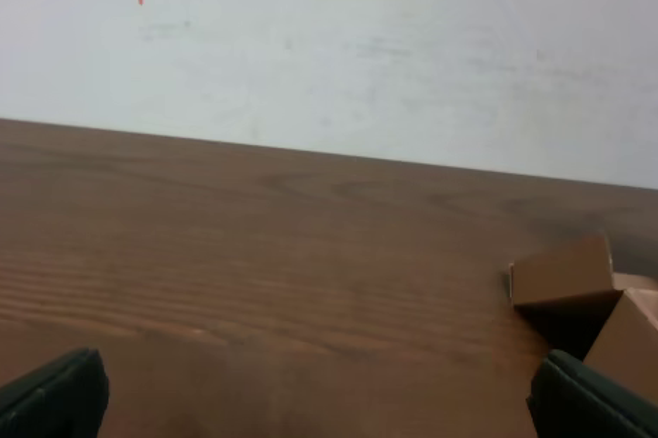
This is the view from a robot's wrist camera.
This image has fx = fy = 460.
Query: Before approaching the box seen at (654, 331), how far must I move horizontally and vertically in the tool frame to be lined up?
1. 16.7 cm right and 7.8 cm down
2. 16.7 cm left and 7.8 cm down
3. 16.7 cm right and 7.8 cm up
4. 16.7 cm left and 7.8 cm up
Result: 1
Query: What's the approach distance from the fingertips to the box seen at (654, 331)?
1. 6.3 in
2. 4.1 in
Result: 2
